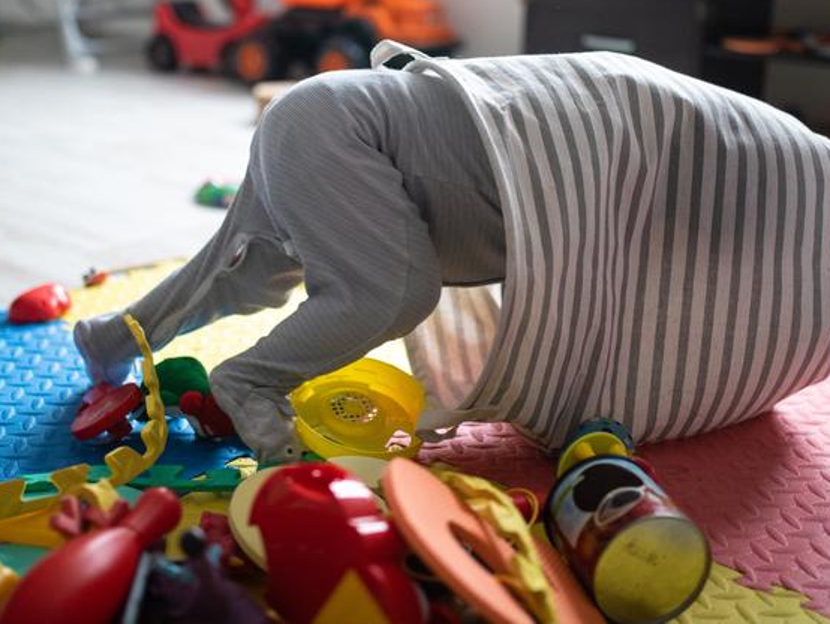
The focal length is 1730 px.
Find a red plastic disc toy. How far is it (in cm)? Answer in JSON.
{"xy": [107, 411], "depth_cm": 163.9}
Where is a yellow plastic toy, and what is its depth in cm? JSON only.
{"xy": [360, 411], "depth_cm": 166.5}
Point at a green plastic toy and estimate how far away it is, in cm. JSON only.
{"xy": [180, 380], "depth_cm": 169.3}
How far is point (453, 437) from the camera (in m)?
1.664
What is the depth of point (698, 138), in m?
1.597
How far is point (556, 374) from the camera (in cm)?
157.2
